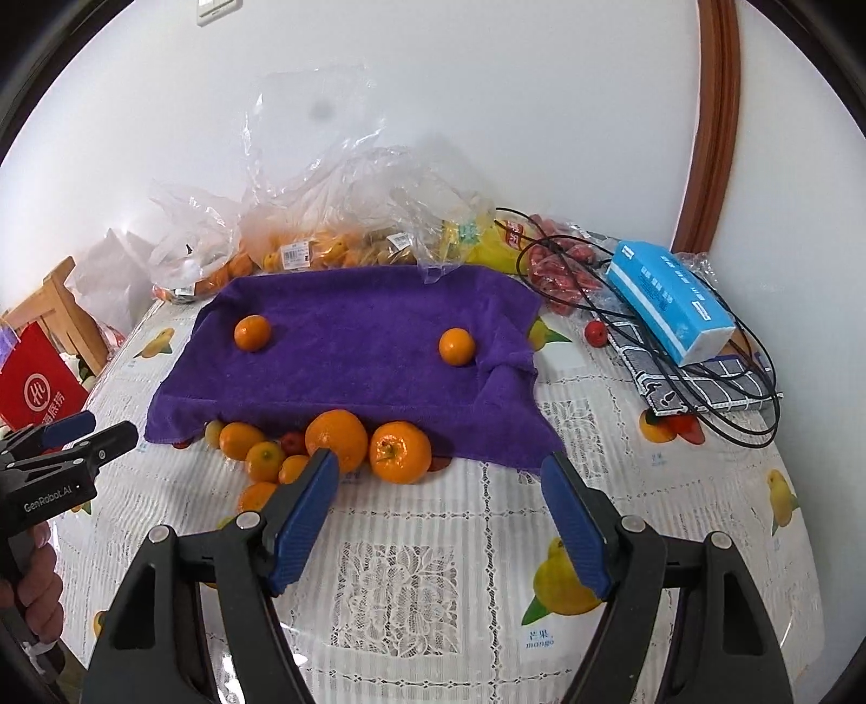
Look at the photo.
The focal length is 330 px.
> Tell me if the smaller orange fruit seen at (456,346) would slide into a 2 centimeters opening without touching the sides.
No.
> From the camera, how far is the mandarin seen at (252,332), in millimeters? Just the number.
309
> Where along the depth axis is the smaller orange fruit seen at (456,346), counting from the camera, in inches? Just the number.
11.4
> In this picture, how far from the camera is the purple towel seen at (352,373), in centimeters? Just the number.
30.1
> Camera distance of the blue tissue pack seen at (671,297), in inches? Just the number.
10.9
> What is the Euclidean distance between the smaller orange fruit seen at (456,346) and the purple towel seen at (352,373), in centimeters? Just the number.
9.9
